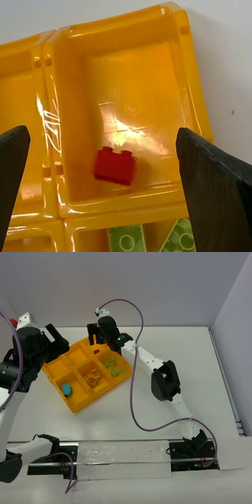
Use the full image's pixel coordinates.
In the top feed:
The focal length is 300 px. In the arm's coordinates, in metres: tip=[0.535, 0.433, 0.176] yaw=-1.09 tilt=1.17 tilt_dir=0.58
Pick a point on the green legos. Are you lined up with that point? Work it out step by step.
Green legos: at (128, 244)
Spot straight below the gripper: (139, 157)
Offset right in the image ≈ -0.009 m
Offset up in the image ≈ -0.073 m
Image right, in the arm's axes = (cos(yaw), sin(yaw)) = (cos(-1.09), sin(-1.09)) = (0.462, -0.887)
Image up, in the arm's axes = (-sin(yaw), cos(yaw)) = (0.887, 0.462)
Move = offset right × image right + offset up × image up = -0.009 × (0.462, -0.887) + (-0.073) × (0.887, 0.462) = (-0.069, -0.026) m
Target = tip + move = (0.535, 0.433) + (-0.069, -0.026) = (0.466, 0.407) m
Distance to move = √((-0.069)² + (-0.026)²) = 0.074 m
Lined up (within 0.02 m)? 0.074 ≥ 0.02, so no
